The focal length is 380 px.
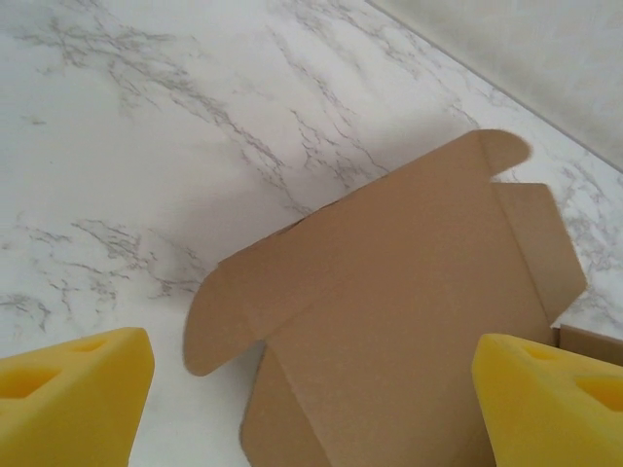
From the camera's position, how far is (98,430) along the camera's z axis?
0.07 m

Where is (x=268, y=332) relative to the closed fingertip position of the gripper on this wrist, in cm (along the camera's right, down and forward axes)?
(-2.4, 2.7, 11.8)

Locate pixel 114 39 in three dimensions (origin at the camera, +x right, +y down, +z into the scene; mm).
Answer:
(-138, -135, 265)

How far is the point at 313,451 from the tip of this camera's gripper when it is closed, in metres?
0.16

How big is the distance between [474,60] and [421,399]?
427 mm

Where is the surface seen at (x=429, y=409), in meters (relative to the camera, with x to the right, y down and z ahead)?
(0.086, 0.127, 0.272)

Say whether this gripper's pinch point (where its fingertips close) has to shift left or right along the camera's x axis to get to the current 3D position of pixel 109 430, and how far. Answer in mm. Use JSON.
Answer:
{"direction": "left", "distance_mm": 42}

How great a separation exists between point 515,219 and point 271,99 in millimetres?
251

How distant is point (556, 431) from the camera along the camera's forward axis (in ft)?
0.21

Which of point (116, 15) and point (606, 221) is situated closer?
point (116, 15)

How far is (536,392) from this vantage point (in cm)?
6.9

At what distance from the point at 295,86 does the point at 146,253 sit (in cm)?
19.2

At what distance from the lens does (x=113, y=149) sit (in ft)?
0.80

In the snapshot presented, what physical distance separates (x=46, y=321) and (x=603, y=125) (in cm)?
71.6

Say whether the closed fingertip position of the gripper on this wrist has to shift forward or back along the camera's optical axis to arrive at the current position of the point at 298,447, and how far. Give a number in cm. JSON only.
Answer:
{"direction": "forward", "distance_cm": 11.9}

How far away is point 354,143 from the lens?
13.56 inches

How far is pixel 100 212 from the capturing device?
9.03 inches

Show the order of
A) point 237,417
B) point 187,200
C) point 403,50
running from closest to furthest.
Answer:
1. point 237,417
2. point 187,200
3. point 403,50

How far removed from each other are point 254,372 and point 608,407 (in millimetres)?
207

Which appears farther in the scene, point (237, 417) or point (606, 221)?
point (606, 221)

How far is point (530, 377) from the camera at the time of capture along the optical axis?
72 mm

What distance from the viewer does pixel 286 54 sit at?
33.7cm

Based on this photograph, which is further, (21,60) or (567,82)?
(567,82)

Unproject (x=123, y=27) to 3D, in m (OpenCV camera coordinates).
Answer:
(-0.134, -0.147, 0.271)

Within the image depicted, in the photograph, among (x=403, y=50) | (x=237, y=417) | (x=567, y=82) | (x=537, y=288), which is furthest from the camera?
(x=567, y=82)

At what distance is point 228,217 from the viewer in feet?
0.88

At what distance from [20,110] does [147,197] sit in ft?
0.28
